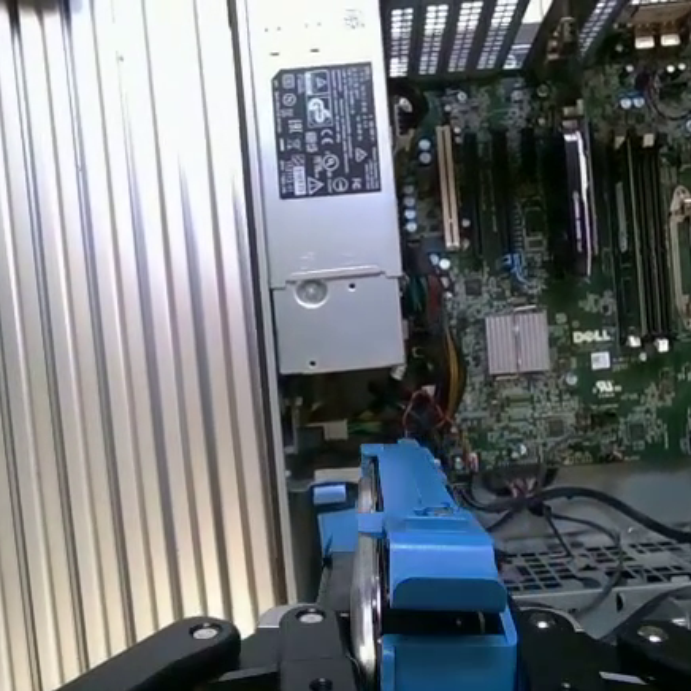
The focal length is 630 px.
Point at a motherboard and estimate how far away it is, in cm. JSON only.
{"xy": [634, 244], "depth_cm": 45.2}
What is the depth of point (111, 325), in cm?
49.2
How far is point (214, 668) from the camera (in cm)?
10.2
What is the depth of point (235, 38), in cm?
31.2
